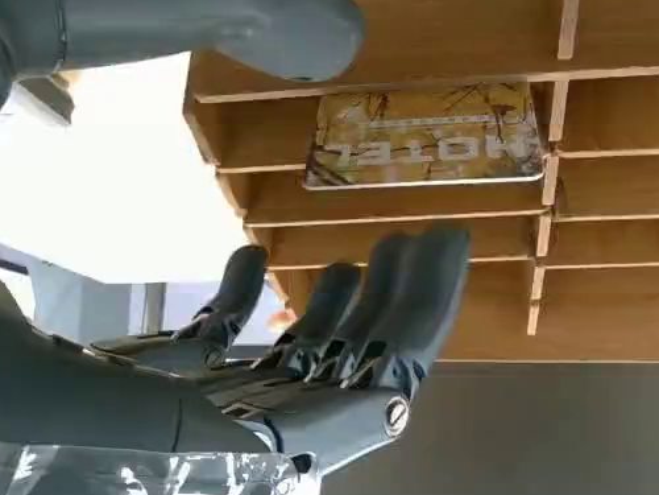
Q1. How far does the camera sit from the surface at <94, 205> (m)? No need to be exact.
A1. Roughly 0.49m from the viewpoint.

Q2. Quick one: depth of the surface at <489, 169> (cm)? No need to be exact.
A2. It's 13cm away.

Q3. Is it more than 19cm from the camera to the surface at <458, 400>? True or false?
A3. true

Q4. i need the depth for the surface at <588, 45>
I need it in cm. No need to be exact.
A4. That's 14cm.

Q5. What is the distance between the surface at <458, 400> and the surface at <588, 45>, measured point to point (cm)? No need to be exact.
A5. 24cm

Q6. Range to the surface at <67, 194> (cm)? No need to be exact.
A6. I'd say 47cm.

